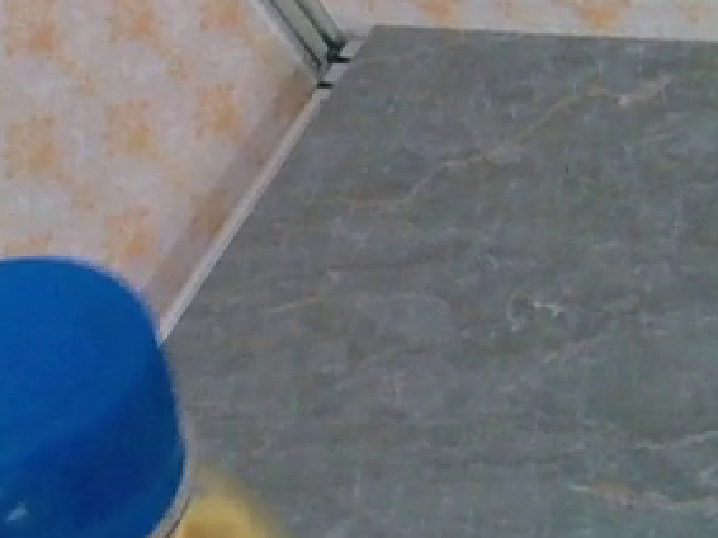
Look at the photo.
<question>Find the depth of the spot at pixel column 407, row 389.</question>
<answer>25.6 inches.</answer>
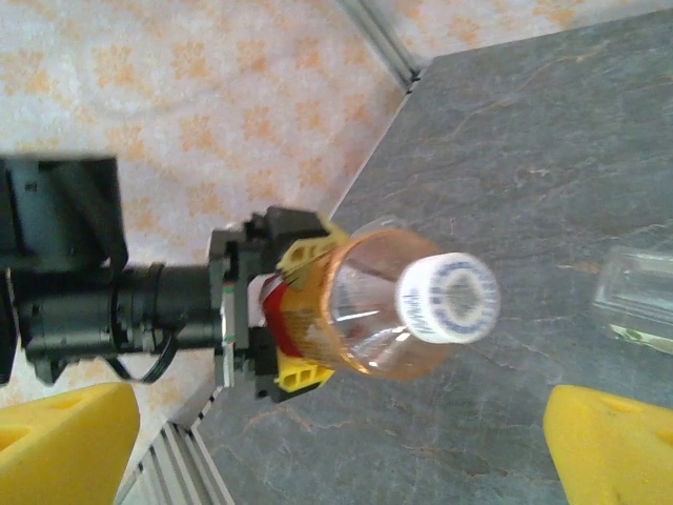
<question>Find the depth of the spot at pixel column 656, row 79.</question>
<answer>15.7 inches.</answer>
